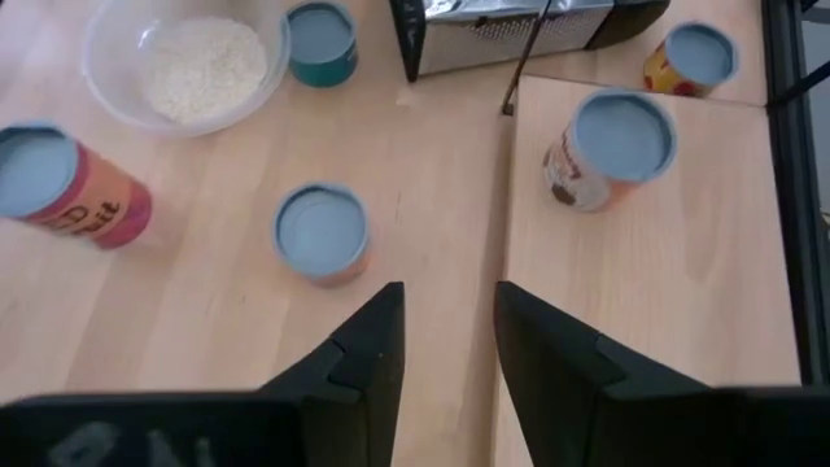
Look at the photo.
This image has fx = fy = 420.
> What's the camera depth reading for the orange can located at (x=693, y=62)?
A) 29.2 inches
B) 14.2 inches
B) 14.2 inches
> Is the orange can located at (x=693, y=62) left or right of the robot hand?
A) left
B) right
B) right
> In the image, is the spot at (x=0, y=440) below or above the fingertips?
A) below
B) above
A) below
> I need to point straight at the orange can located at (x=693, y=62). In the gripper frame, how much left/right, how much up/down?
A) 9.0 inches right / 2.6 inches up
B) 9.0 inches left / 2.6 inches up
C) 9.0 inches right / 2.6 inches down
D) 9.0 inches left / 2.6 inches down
A) 9.0 inches right / 2.6 inches up
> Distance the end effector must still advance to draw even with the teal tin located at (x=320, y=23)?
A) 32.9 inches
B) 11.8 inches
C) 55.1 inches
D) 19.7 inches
B) 11.8 inches
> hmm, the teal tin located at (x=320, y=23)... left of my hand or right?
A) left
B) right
A) left
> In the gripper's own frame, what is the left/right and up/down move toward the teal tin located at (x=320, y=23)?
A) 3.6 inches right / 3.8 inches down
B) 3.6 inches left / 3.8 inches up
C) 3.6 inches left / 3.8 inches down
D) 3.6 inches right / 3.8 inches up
B) 3.6 inches left / 3.8 inches up
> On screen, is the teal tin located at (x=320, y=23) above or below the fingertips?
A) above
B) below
A) above
